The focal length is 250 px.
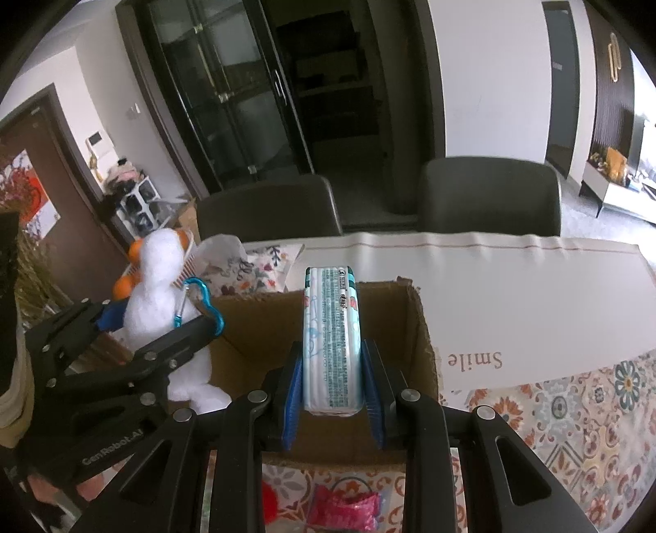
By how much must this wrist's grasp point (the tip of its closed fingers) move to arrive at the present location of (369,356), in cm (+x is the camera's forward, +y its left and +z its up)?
(-2.7, -1.5, 0.5)

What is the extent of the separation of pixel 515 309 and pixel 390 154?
1312 mm

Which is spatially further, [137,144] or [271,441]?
[137,144]

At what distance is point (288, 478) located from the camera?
0.239m

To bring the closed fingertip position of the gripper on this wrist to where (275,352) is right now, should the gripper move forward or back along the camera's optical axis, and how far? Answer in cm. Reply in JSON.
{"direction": "forward", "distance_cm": 18.4}

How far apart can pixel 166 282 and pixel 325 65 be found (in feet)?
10.782

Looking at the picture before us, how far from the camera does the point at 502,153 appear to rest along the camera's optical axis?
939 mm

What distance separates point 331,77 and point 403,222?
2247 millimetres

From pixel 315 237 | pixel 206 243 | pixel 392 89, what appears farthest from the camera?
pixel 392 89

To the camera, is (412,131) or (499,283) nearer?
(499,283)

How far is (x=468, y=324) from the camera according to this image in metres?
0.322

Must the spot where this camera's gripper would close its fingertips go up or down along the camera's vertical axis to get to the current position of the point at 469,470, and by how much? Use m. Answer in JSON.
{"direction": "down", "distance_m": 0.020}

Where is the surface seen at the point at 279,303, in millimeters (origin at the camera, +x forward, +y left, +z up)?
(236, 50, -20)

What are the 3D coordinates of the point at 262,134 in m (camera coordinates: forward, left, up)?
(1.228, 0.398, 0.844)

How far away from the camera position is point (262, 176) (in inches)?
57.57

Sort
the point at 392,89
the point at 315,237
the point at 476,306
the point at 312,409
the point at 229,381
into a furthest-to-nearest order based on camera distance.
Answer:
the point at 392,89
the point at 315,237
the point at 476,306
the point at 229,381
the point at 312,409

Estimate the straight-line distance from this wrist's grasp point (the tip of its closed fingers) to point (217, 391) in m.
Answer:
0.090

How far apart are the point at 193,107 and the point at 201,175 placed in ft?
1.624

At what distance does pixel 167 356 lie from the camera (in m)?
0.101

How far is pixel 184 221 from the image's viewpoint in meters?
1.450

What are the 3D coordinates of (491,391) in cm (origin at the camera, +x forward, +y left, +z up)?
(25.3, -20.3, -13.9)

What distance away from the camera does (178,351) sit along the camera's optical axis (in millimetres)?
108

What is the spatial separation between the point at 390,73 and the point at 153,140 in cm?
146.5

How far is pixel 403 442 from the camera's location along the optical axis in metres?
0.064

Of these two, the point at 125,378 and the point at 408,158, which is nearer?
the point at 125,378

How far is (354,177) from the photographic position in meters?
2.022

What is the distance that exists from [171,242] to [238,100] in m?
1.406
